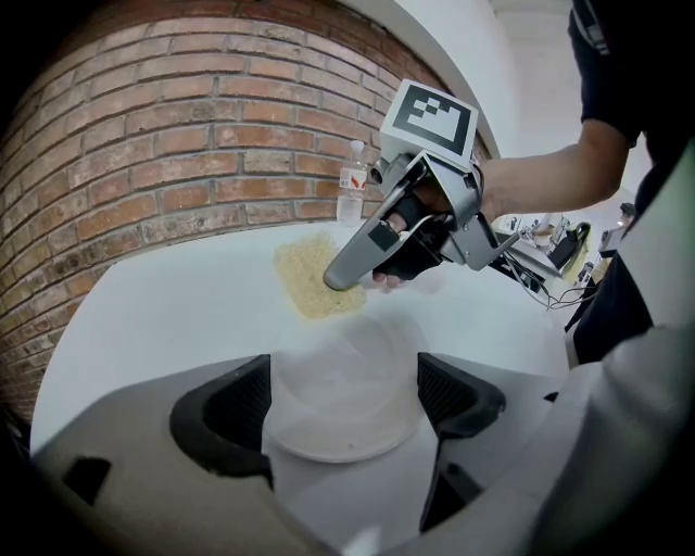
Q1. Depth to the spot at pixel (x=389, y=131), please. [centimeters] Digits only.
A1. 10.4

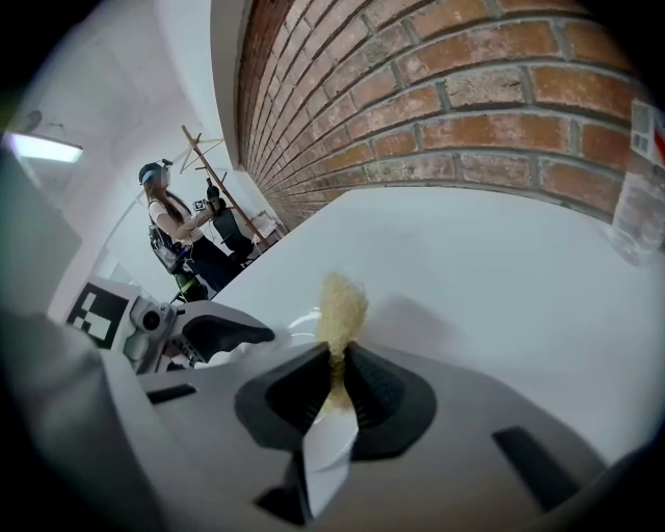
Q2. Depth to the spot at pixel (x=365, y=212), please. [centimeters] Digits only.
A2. 31.5

